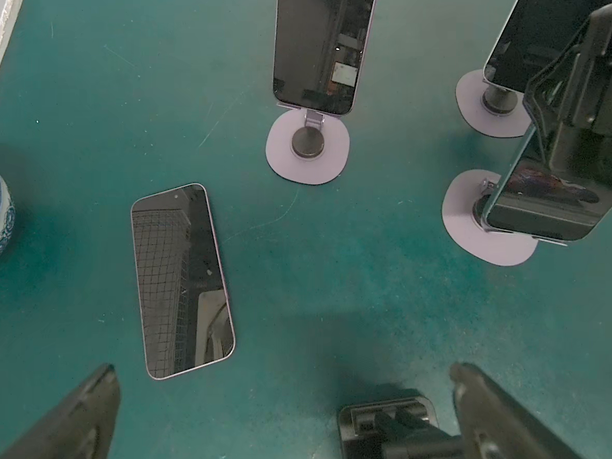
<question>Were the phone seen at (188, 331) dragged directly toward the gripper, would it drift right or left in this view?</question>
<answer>right</answer>
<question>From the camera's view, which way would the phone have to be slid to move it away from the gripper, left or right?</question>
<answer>left</answer>
